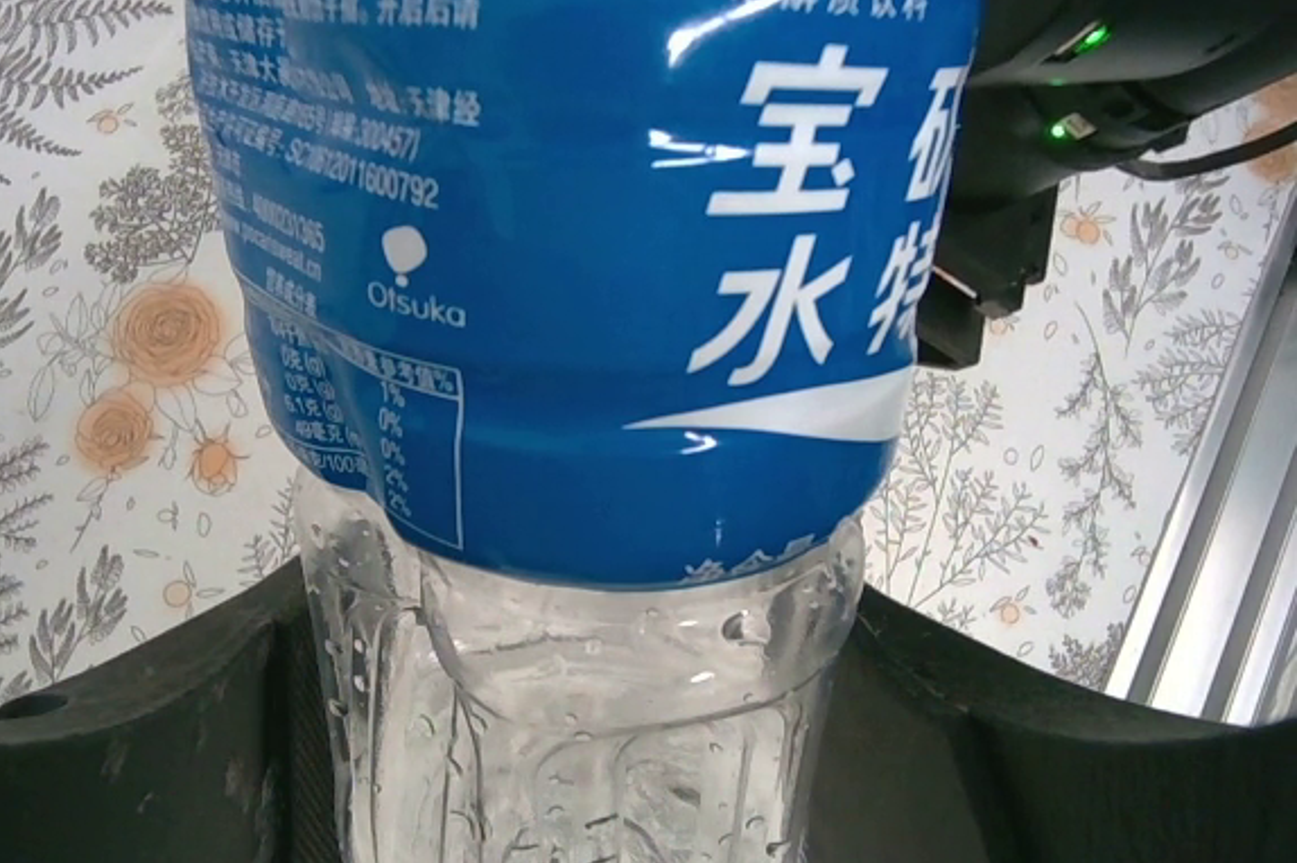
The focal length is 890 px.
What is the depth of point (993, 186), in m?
0.217
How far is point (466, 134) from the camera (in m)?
0.054
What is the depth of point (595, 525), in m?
0.064
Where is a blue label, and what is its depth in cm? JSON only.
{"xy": [581, 168], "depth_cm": 5.3}
